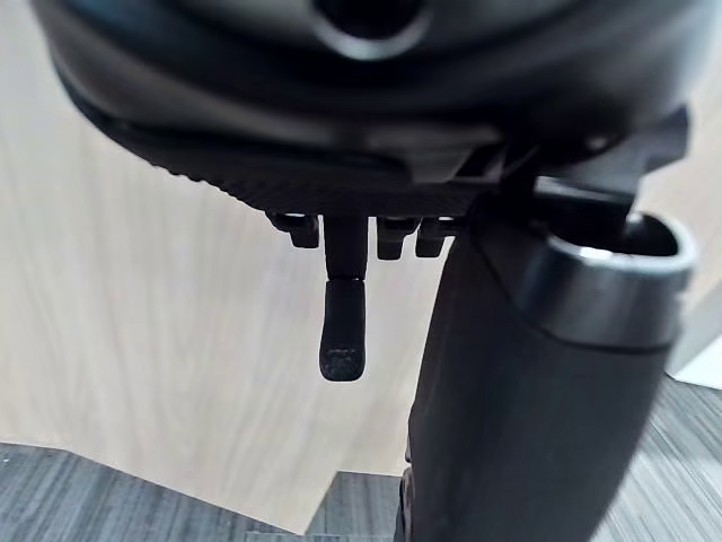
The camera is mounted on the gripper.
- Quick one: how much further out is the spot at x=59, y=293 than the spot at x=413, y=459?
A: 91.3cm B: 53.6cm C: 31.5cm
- C
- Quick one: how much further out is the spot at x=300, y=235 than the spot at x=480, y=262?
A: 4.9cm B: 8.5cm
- B
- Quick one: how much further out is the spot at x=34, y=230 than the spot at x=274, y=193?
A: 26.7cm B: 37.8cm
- A
